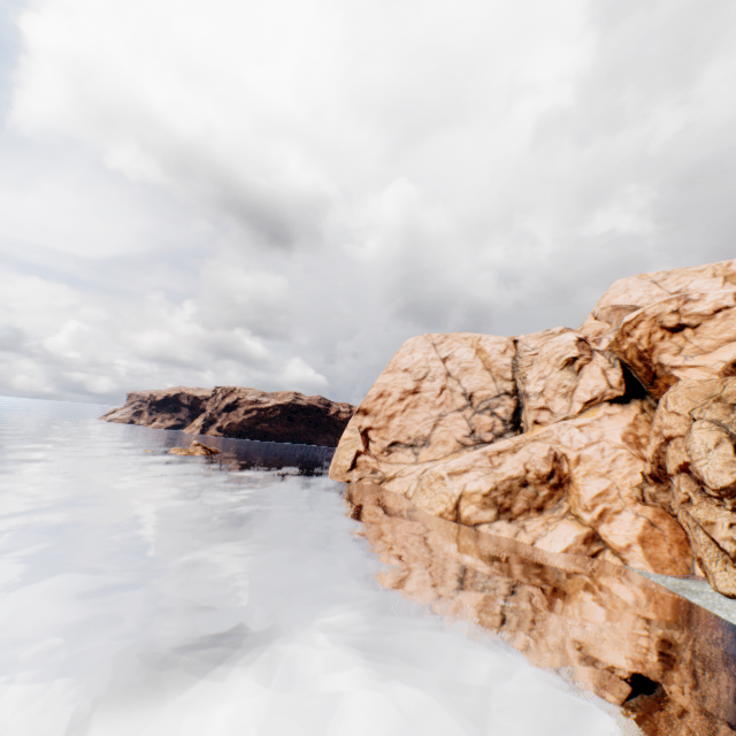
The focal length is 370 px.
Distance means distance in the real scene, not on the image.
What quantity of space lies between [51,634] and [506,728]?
52.4ft

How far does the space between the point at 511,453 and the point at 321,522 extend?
22501mm

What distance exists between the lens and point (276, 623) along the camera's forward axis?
15430mm

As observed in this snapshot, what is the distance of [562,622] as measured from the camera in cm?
1792

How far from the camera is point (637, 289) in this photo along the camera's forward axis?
63.8m

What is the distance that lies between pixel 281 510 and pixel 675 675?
91.1ft

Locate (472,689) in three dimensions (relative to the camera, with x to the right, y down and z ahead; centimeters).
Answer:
(359, 1108, 1269)

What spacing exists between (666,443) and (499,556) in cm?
1631

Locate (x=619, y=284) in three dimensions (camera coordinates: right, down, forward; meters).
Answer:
(45.49, -15.09, 66.62)

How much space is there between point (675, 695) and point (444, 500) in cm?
2420

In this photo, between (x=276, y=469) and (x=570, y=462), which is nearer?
(x=570, y=462)

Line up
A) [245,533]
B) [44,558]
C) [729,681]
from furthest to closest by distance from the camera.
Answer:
1. [245,533]
2. [44,558]
3. [729,681]

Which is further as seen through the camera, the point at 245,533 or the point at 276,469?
the point at 276,469

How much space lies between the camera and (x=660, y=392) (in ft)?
132

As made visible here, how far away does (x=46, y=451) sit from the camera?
175 feet

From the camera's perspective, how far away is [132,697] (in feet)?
35.9

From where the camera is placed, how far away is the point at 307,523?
30281mm

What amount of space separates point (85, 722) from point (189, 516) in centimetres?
2029

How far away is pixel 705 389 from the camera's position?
28.7 m

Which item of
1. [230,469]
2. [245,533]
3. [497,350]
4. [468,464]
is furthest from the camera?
[497,350]

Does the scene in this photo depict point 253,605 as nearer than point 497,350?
Yes

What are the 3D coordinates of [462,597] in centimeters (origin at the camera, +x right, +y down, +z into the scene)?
(505, 1221, 1958)

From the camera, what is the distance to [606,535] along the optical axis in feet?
95.9
